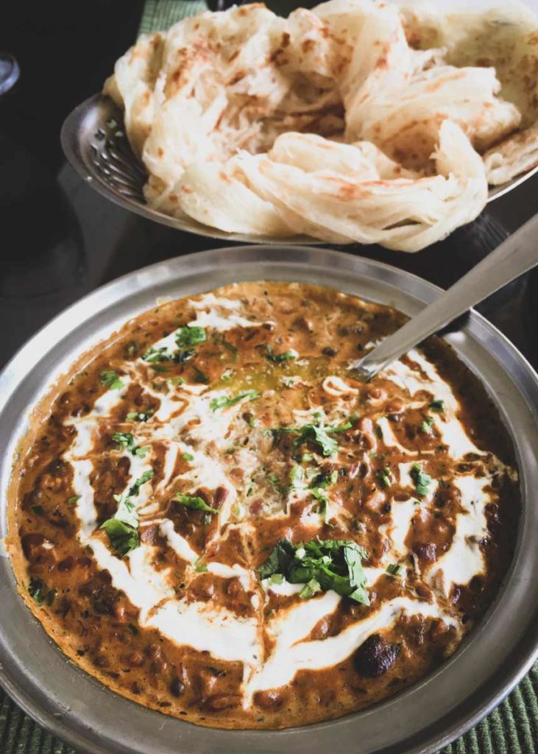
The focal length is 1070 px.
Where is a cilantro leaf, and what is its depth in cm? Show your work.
Pixel: (320, 567)
Edge pixels: (268, 558), (365, 575)
Size in pixels = sqrt((365 - 268)^2 + (575 - 558)^2) = 98 px
Physical size: about 3.4 cm
Depth = focal length * physical size / size in pixels = 1070 * 3.4 / 98 = 37.1 cm
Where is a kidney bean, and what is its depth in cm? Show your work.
Pixel: (375, 656)
Edge pixels: (357, 671), (391, 643)
Size in pixels = sqrt((391 - 357)^2 + (671 - 643)^2) = 44 px
Physical size: about 1.5 cm
Depth = focal length * physical size / size in pixels = 1070 * 1.5 / 44 = 36.5 cm
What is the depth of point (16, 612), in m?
0.37
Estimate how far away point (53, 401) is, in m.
0.44
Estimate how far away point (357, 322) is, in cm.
46.7
